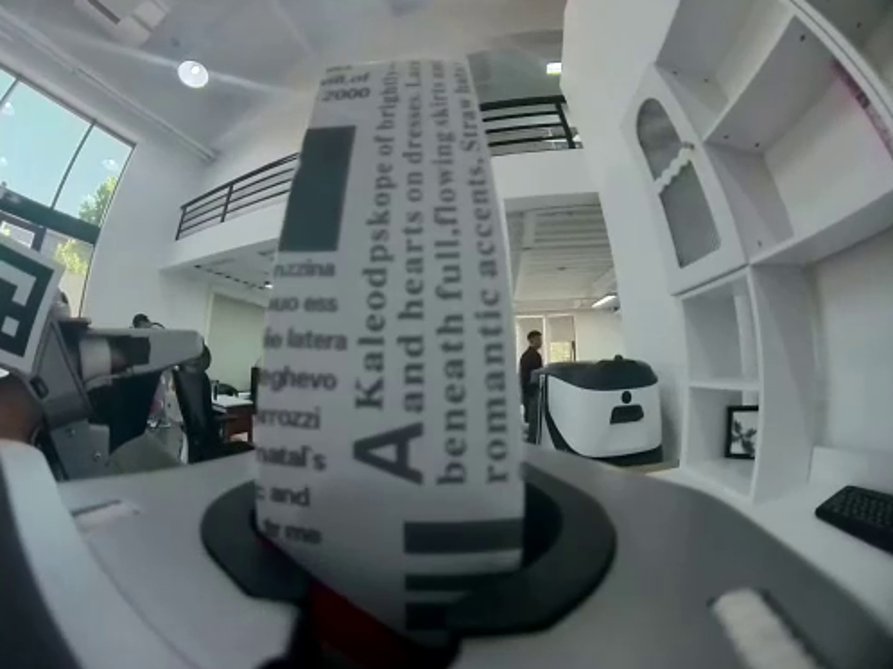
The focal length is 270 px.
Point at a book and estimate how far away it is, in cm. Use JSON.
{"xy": [397, 370], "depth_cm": 6.3}
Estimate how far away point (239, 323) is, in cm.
532.4
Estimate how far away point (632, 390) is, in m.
0.93
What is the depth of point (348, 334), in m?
0.07
